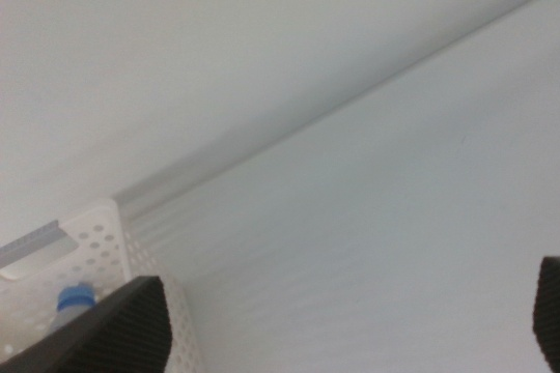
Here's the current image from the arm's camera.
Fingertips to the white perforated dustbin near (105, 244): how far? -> 41.2 cm
